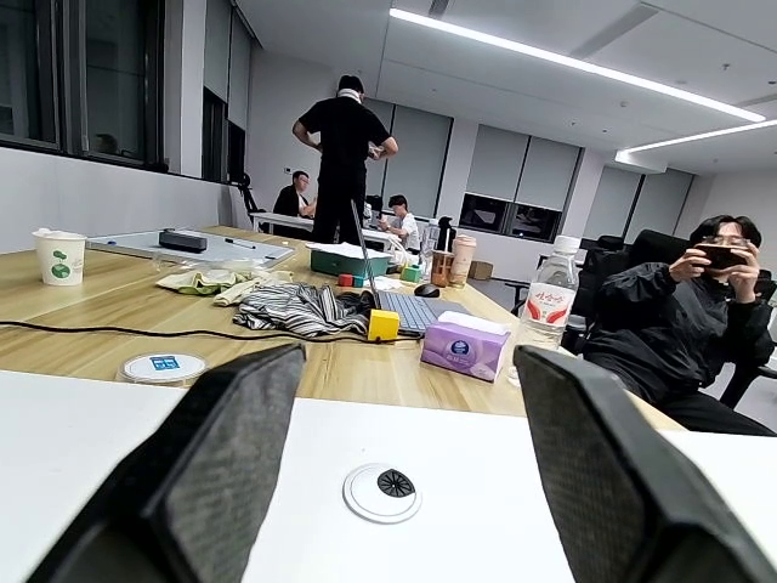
Before the grasp: does the purple tissue pack fit within a 6in grip aperture?
Yes
From the camera, how far is the purple tissue pack in inches? Just the number.
22.0
